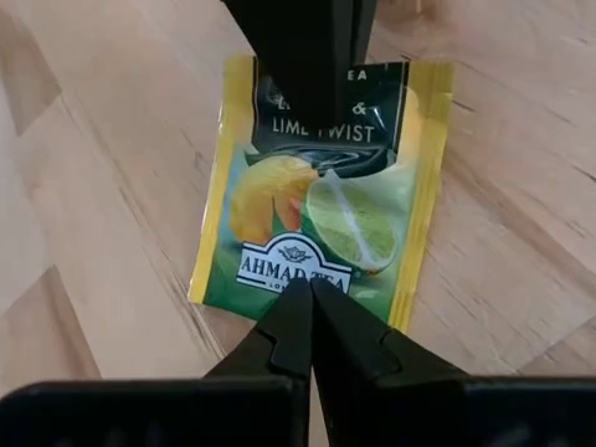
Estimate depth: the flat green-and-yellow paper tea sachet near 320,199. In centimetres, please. 10.2
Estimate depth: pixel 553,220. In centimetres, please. 9.2
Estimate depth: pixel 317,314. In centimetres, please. 8.6
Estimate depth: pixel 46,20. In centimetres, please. 17.0
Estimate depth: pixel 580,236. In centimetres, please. 9.0
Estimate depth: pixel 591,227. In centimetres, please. 9.0
